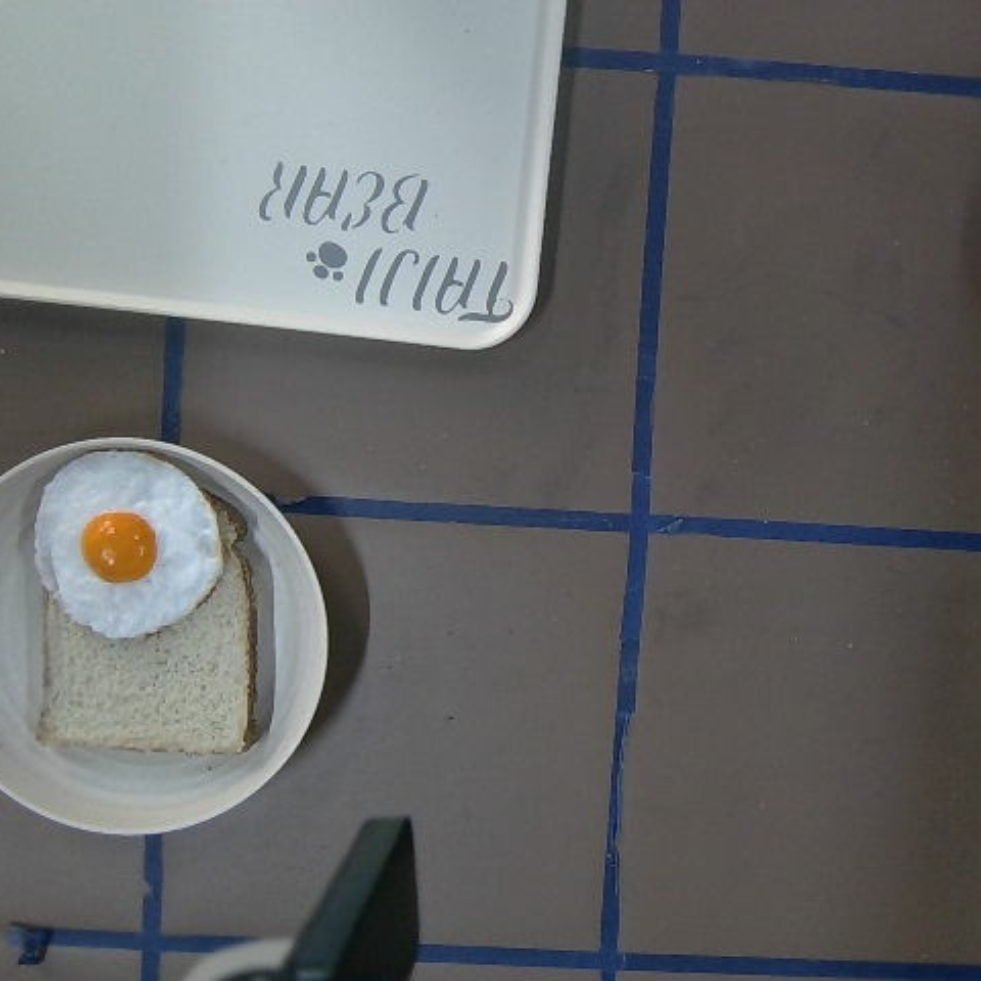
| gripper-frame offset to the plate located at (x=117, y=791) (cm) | 27.8 left; 13.5 down; 31.8 forward |
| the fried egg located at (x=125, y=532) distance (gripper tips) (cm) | 39.8 |
